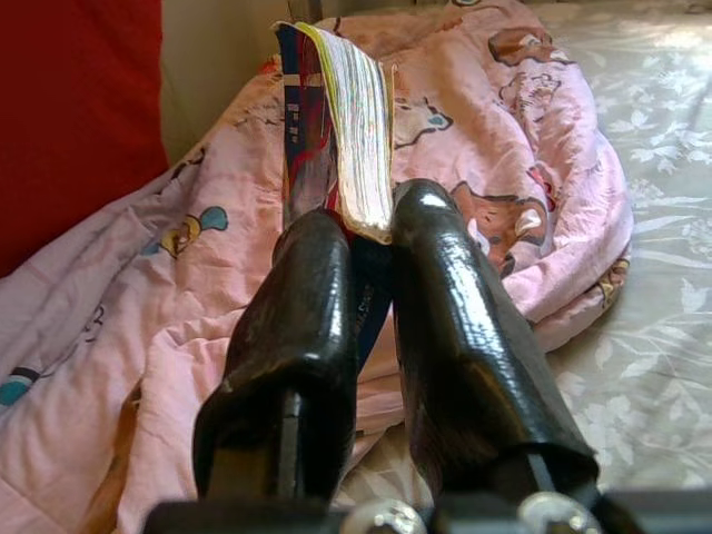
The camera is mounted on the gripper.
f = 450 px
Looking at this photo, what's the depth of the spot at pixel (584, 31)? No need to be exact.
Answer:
roughly 97cm
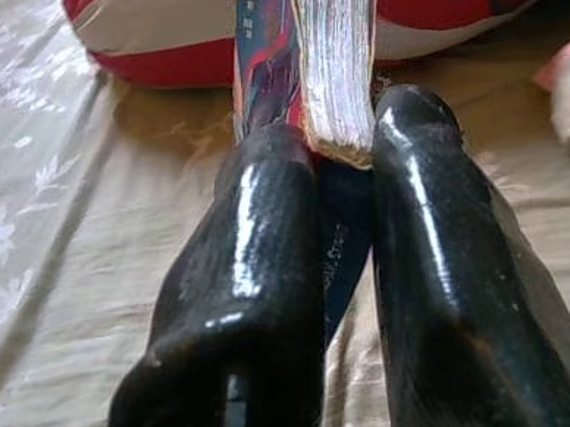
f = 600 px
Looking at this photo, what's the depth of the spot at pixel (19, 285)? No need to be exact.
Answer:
roughly 60cm
